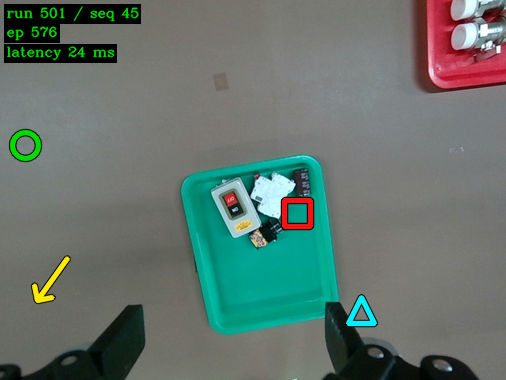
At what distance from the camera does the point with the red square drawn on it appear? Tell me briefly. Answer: 60.6 centimeters from the camera.
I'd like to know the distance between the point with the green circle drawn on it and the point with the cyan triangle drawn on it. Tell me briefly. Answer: I get 74.5 centimeters.
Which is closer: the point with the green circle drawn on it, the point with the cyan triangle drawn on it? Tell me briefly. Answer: The point with the green circle drawn on it, it seems.
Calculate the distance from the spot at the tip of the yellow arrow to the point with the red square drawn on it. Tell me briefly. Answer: About 55.9 centimeters.
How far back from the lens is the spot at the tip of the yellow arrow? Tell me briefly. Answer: Roughly 62.0 centimeters.
